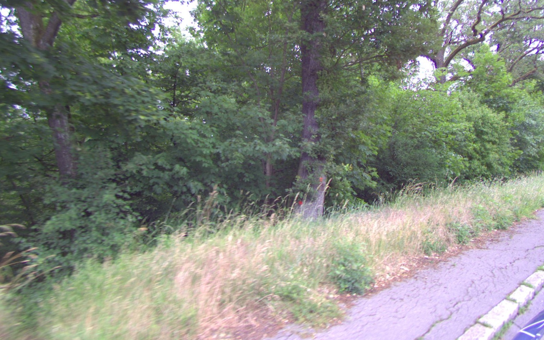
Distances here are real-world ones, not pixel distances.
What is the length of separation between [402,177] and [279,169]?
4493mm

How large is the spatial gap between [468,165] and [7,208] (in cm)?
1910

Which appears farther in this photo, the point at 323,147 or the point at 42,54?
the point at 323,147

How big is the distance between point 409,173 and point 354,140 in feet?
10.5

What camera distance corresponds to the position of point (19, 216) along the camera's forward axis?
11.8 m

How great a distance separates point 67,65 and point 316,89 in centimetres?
588

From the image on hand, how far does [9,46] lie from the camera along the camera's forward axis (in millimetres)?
3663

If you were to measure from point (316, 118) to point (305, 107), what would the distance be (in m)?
0.43

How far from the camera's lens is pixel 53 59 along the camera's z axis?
4.79 meters

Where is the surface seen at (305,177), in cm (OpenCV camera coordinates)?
(87, 18, 902)

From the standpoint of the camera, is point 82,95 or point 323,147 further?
point 323,147

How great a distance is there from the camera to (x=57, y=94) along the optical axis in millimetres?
4573

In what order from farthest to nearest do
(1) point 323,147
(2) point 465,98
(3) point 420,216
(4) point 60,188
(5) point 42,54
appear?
(2) point 465,98
(1) point 323,147
(3) point 420,216
(4) point 60,188
(5) point 42,54

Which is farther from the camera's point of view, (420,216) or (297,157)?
(297,157)

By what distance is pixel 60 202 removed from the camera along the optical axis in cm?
562

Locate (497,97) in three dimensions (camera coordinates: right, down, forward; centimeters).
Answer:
(1077, -336, 1683)

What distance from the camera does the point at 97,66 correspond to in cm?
502

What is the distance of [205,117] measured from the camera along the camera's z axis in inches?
362

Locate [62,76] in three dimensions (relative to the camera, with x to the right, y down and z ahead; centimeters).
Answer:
(-328, -141, 516)

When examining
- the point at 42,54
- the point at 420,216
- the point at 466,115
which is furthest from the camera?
the point at 466,115

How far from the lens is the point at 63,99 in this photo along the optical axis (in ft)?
15.2

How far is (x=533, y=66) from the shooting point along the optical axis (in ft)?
83.5

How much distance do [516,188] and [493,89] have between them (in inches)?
345
